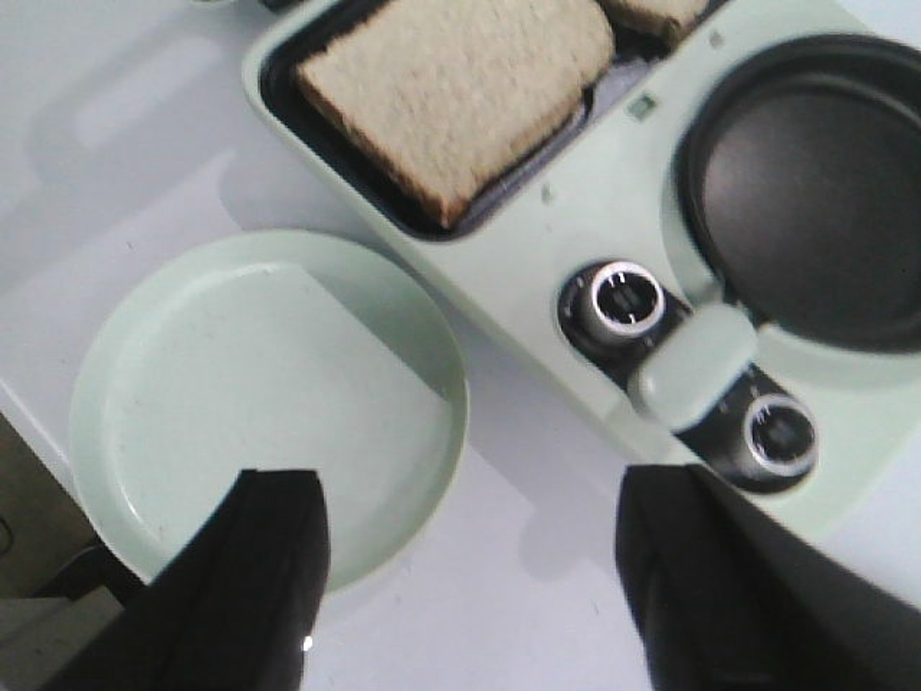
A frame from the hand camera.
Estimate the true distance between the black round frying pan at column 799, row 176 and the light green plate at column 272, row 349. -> 0.272 m.
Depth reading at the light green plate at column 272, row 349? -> 0.359 m.
